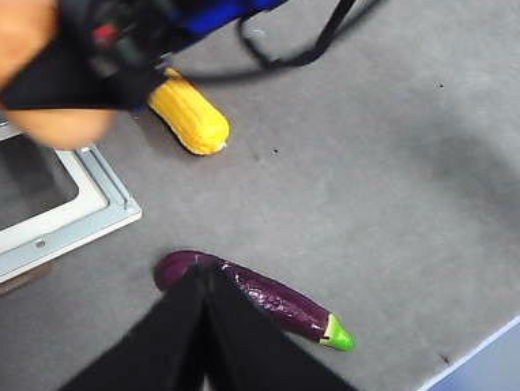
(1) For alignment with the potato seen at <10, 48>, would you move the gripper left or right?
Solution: Left
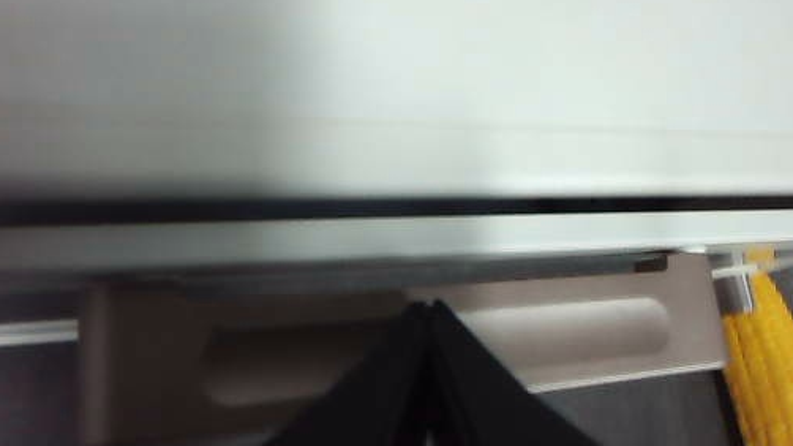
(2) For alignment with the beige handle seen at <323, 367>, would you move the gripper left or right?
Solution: Left
